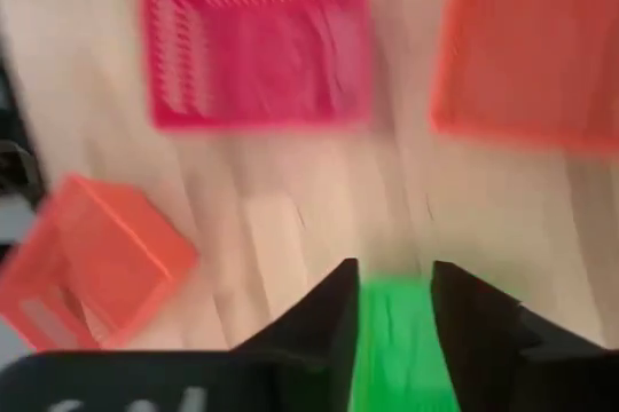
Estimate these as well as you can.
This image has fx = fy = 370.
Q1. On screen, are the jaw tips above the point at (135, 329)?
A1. yes

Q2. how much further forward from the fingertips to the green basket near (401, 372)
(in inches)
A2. 5.6 inches

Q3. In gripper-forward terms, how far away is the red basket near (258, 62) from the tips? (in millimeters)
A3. 212 millimeters

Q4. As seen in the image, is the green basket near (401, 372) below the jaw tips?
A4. yes

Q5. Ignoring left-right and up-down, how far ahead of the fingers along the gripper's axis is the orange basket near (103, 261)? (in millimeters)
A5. 203 millimeters

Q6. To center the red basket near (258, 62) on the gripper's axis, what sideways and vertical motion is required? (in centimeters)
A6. left: 9.2 centimeters, then up: 6.1 centimeters

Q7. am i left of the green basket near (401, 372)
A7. yes

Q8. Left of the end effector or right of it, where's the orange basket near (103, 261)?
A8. left

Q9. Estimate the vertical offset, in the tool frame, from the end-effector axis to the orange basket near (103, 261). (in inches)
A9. down: 4.3 inches

